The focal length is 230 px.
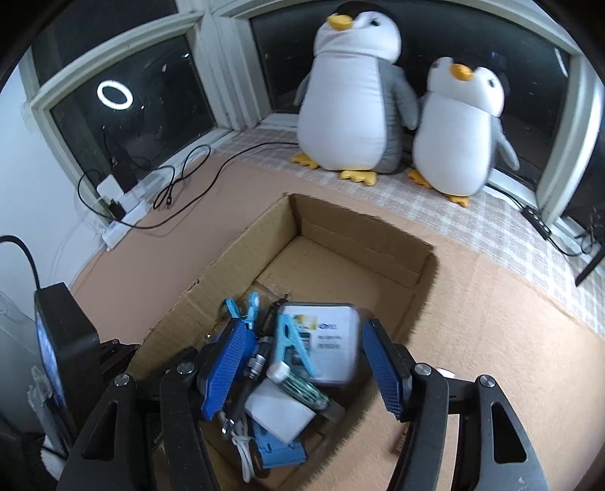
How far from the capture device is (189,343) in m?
0.207

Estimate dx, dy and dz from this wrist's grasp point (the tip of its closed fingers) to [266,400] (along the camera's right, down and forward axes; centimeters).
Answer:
(-2.9, 6.7, 2.3)

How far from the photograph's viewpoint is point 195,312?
20.3cm

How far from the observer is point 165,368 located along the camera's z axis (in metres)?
0.189

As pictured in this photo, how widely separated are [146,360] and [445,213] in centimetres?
39.5

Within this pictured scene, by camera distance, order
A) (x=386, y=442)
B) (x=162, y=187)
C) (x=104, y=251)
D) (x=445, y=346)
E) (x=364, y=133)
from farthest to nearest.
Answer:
(x=162, y=187) > (x=104, y=251) > (x=364, y=133) > (x=445, y=346) > (x=386, y=442)

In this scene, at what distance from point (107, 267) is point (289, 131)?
1.605 ft

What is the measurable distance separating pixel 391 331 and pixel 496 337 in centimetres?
12.5

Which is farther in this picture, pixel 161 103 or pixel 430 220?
pixel 161 103

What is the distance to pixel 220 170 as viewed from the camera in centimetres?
41.9

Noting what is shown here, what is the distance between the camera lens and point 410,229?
269 mm

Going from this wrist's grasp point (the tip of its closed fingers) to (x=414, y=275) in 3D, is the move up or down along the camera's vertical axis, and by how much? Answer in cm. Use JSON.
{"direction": "up", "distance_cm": 2.4}

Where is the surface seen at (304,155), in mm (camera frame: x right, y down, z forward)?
(2, -192, 389)

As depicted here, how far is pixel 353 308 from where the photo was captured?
0.187 m

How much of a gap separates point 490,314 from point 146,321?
41.4 centimetres

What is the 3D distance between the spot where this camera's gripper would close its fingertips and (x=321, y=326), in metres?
0.060

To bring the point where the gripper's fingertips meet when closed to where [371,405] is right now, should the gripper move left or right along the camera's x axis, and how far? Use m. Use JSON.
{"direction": "right", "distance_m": 0.040}

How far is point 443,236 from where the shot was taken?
25.3cm

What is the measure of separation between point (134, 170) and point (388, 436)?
2.102 ft

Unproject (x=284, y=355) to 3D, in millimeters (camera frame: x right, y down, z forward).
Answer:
(-15, 72, 170)

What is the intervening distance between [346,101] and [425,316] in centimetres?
28.6

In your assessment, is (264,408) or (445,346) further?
(445,346)

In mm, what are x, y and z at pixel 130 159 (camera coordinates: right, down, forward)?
(-384, -227, 373)

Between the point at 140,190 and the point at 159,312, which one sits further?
the point at 140,190

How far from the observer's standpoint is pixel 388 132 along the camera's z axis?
0.280 metres

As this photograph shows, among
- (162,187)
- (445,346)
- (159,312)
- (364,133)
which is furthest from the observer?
(162,187)

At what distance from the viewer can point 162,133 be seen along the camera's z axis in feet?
1.384
